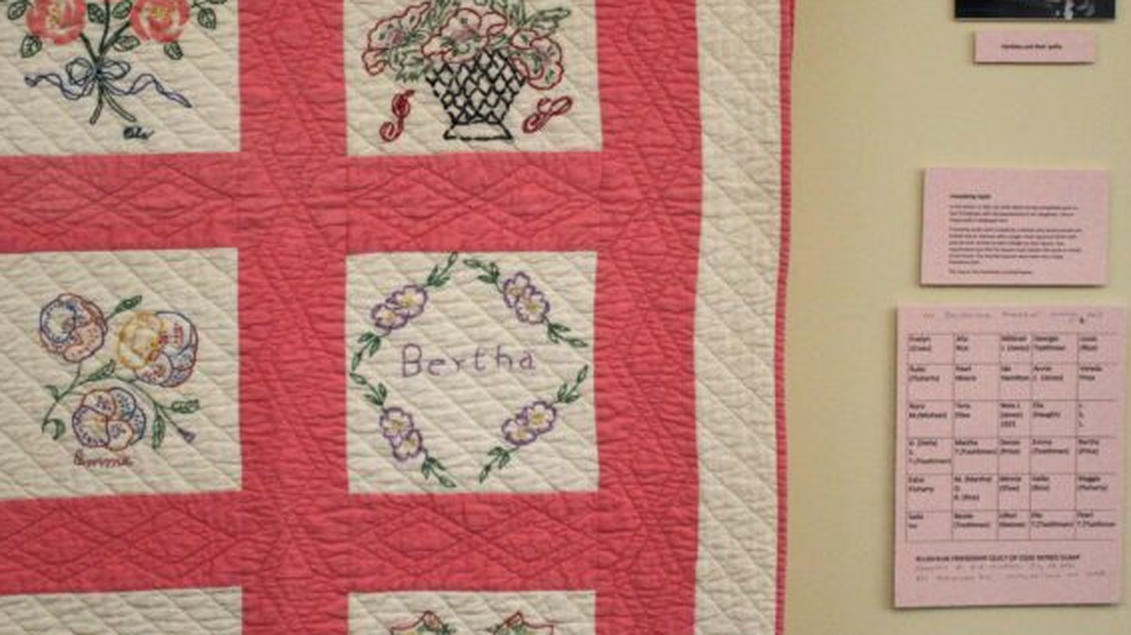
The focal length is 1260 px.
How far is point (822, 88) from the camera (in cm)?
121.5
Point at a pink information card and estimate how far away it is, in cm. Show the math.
Position in the image: (1008, 456)
Edges: (1000, 606), (1018, 308)
Apparent size = sqrt((1018 - 1000)^2 + (606 - 308)^2) = 299 px
Real size: about 28.8 cm
Distance = focal length * real size / apparent size = 1260 * 28.8 / 299 = 121.4 cm
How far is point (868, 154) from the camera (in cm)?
121.8
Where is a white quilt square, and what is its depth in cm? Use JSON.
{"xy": [106, 28], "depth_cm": 111.6}
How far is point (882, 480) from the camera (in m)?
1.230
